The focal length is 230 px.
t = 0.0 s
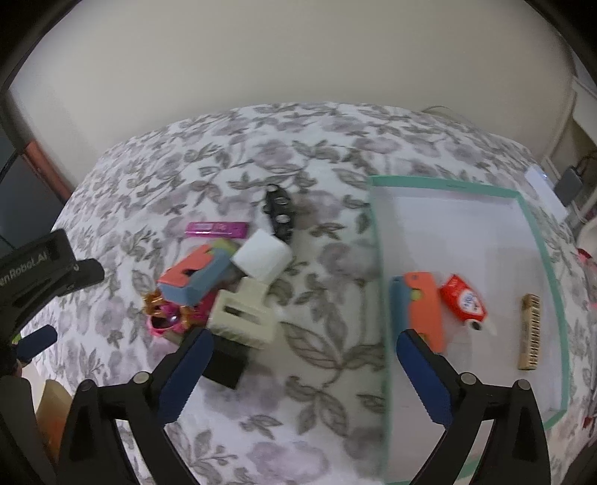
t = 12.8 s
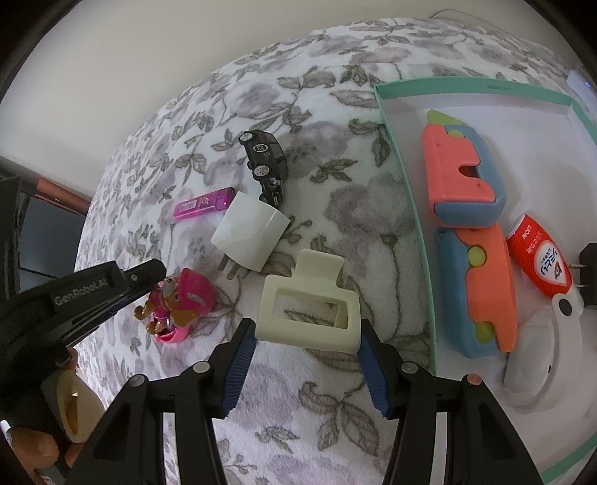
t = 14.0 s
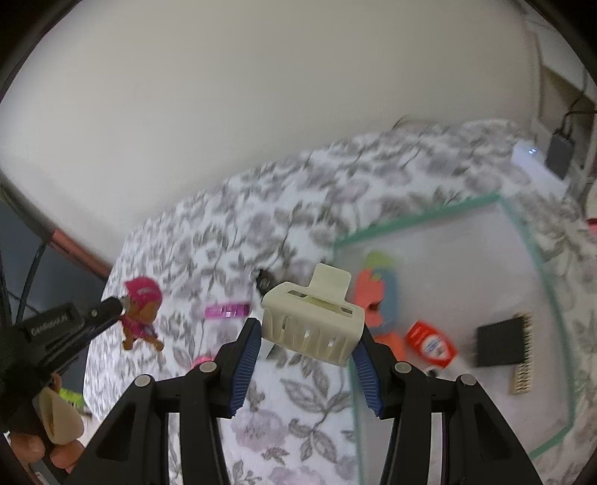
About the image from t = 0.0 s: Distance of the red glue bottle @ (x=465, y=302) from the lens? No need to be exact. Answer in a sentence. The distance from the camera to the red glue bottle @ (x=465, y=302) is 157 millimetres.
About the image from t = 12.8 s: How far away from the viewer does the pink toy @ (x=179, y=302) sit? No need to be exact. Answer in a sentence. The pink toy @ (x=179, y=302) has a depth from the camera of 144 millimetres.
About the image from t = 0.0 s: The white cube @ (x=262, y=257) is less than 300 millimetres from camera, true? Yes
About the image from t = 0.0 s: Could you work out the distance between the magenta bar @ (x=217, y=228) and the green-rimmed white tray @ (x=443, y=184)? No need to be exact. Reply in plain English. Straight-line distance, the magenta bar @ (x=217, y=228) to the green-rimmed white tray @ (x=443, y=184): 261 millimetres.
